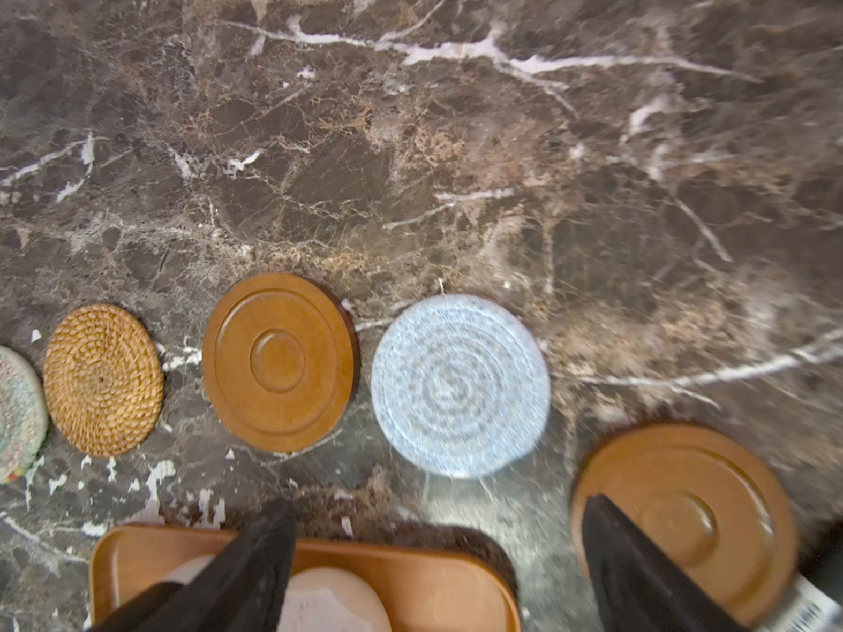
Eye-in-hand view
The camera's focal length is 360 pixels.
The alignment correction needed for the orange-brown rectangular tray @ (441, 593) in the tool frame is 0.3cm right and 16.0cm down.
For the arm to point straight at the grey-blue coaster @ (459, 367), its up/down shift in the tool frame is 3.7cm down.
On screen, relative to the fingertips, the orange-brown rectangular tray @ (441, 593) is lower.
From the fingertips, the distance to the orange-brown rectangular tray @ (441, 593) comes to 17.4cm.
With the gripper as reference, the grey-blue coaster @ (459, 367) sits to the right.
